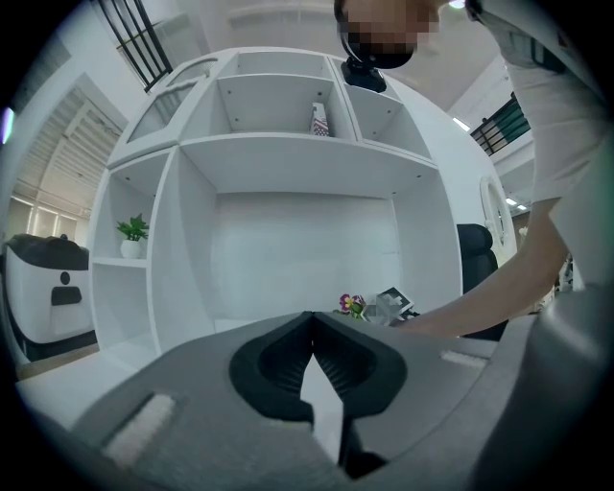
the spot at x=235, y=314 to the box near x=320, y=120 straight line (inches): 27
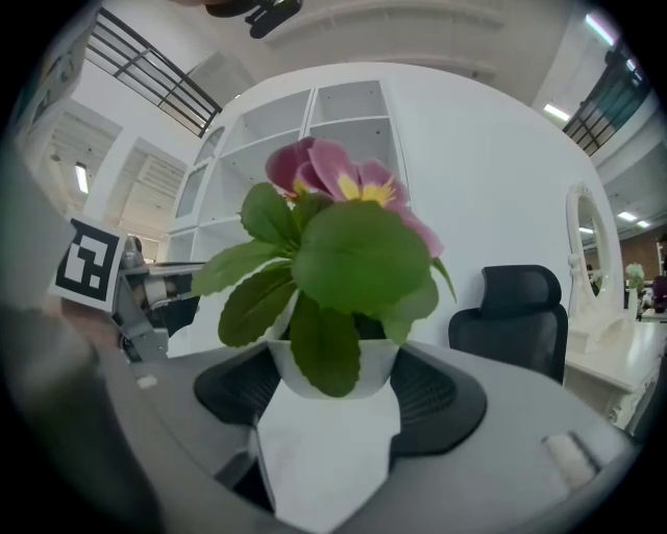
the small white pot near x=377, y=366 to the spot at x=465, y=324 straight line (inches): 20
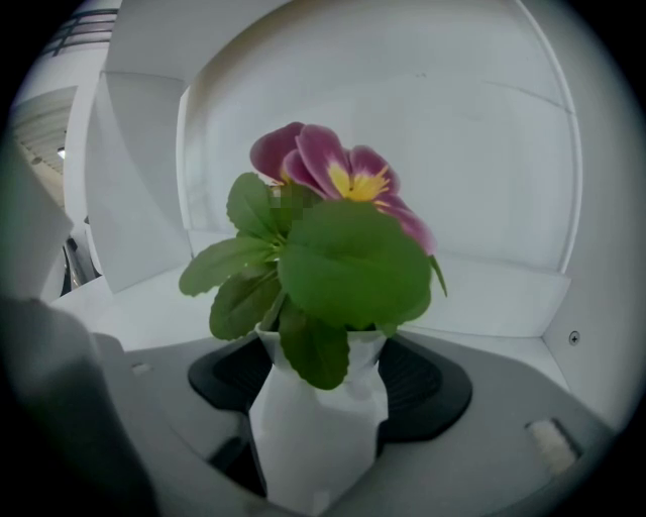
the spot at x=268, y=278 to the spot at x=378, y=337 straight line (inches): 2
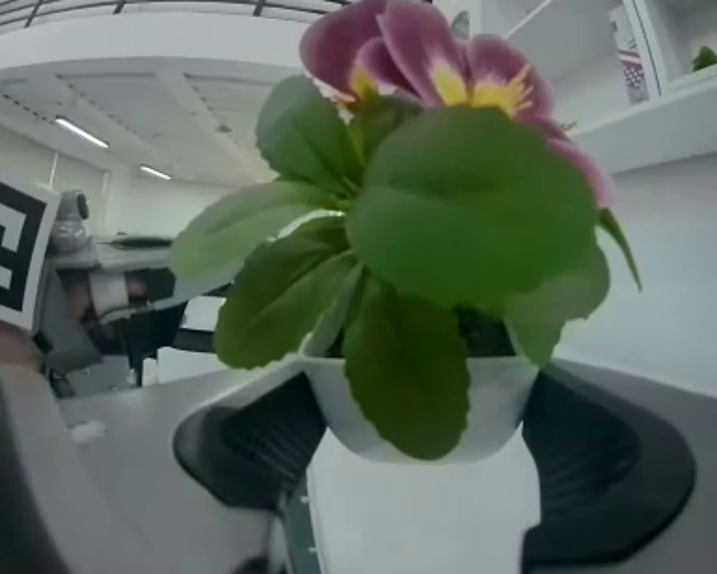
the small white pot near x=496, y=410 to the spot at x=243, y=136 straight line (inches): 156
